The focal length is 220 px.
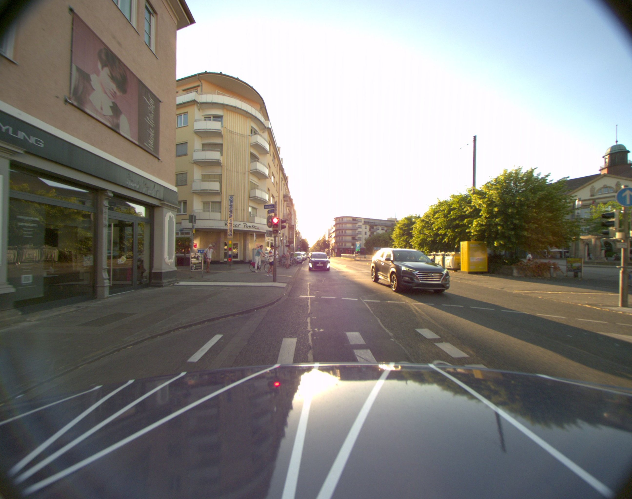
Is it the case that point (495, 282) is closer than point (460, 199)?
Yes

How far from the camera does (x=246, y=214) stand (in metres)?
25.1

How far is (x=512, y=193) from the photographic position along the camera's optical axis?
49.0ft

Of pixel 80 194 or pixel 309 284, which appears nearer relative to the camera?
pixel 80 194

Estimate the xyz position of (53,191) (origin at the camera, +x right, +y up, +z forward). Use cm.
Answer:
(-639, 146, 537)

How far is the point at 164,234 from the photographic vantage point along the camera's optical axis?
8.37 metres

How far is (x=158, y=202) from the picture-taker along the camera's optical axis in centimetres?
797

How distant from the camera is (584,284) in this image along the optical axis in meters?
11.9

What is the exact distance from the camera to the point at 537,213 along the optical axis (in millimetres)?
15405

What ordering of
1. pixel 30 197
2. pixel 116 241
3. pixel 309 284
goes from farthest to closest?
pixel 116 241 > pixel 309 284 > pixel 30 197

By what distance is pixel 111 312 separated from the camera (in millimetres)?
5412

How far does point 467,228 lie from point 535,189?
457cm

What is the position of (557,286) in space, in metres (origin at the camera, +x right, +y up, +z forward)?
(12.45, -1.77, 11.50)

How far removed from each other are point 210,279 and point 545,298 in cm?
1493

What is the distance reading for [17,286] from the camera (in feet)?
14.7

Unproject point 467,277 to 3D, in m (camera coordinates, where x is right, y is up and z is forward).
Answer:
(10.50, -1.75, 15.52)

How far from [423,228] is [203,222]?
23.5 m

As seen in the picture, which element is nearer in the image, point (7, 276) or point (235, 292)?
point (7, 276)

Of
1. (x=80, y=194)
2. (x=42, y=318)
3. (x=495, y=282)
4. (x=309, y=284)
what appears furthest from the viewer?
(x=495, y=282)

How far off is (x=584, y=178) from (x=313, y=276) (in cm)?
10462

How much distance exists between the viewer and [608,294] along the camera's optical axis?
9.30m

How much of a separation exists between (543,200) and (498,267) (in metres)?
4.85

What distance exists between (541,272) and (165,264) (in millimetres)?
20791
